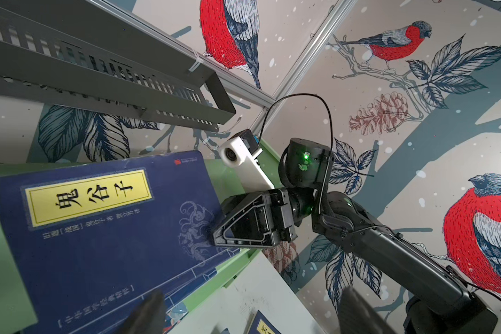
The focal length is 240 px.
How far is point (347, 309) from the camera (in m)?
0.09
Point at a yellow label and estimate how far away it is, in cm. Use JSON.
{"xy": [57, 202], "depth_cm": 19.4}
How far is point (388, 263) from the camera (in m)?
0.35
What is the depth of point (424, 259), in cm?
35.1
